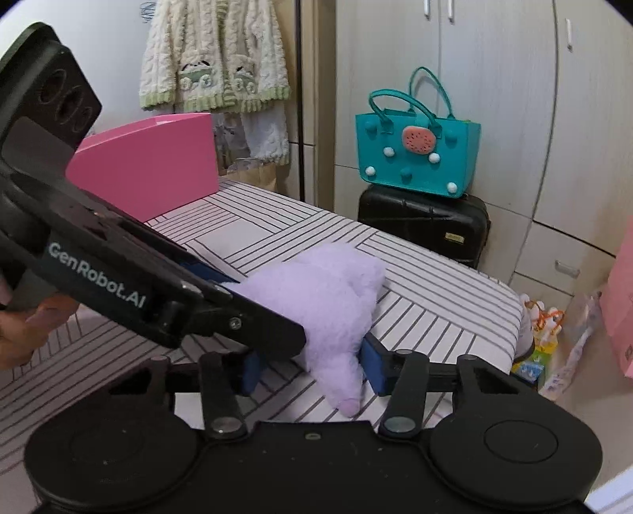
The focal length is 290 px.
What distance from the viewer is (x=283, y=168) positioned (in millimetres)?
1286

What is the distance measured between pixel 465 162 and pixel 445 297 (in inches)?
22.34

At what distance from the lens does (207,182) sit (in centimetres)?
35.5

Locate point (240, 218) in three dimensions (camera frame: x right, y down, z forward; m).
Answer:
(-0.077, -0.061, 0.305)

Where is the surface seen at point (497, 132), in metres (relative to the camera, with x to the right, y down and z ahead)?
(0.523, -0.401, 0.639)

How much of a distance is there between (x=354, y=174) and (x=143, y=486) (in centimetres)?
104.8

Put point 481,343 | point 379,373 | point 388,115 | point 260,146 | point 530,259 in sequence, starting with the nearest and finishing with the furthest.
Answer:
point 379,373, point 481,343, point 388,115, point 530,259, point 260,146

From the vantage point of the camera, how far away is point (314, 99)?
3.419 feet

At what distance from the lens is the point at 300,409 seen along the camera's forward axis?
13.2cm

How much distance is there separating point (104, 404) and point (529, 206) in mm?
962

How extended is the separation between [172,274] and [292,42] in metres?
1.254

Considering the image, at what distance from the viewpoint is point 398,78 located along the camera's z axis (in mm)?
724

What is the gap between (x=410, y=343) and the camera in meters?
0.166

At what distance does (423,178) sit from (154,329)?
2.443 feet

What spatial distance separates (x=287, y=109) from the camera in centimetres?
112.7

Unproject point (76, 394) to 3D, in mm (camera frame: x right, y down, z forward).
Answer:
(-141, 72, 122)

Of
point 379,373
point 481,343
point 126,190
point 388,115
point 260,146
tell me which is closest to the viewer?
point 379,373

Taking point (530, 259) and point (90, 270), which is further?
point (530, 259)

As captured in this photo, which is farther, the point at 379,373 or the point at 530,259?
the point at 530,259

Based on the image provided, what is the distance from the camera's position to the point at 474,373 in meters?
0.079

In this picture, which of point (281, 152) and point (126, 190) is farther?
point (281, 152)

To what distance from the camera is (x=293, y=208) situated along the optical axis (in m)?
0.324

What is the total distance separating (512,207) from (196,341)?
900mm
